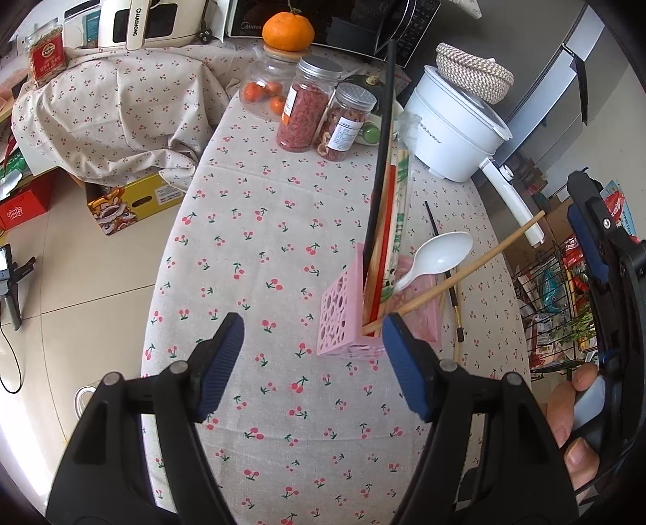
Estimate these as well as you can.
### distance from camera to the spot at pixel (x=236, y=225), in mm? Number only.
274

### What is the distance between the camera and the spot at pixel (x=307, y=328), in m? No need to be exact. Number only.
0.24

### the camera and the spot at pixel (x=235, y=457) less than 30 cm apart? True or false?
true

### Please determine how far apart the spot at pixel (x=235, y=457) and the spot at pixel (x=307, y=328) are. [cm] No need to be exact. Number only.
15

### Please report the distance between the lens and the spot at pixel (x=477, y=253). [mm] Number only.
390

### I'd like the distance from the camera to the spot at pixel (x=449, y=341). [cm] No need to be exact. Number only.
28

